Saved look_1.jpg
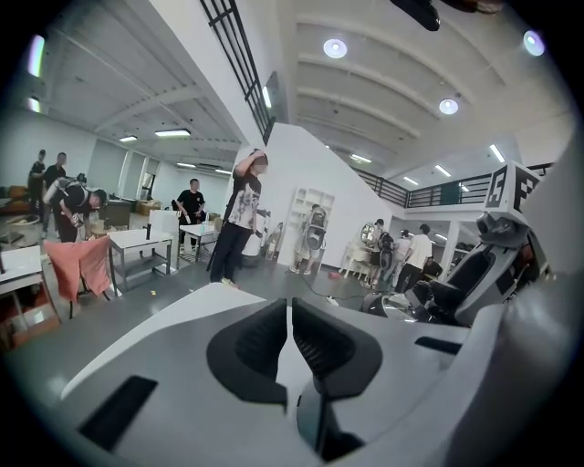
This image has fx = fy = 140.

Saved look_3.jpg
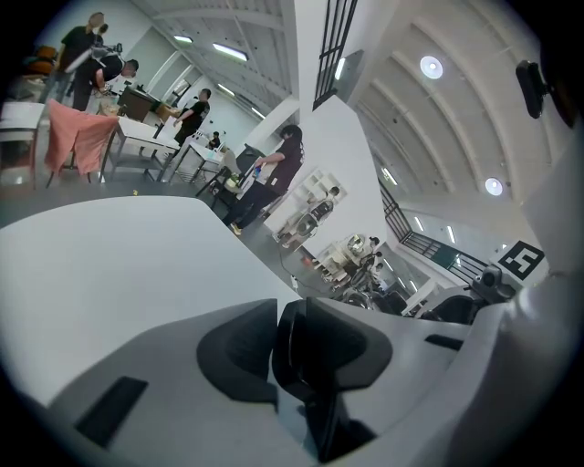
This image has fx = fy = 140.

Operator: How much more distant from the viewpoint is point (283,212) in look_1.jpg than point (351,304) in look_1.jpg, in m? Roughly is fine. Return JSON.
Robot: {"value_m": 1.7}
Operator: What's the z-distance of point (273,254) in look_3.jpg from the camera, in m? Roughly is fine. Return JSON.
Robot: {"value_m": 2.5}
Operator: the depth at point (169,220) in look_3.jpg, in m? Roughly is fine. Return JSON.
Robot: {"value_m": 0.3}
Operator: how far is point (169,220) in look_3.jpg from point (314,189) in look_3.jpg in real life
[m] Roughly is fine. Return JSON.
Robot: {"value_m": 3.4}
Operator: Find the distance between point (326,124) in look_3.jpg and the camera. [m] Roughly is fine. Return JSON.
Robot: {"value_m": 3.2}
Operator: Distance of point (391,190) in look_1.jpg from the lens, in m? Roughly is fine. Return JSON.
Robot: {"value_m": 5.3}
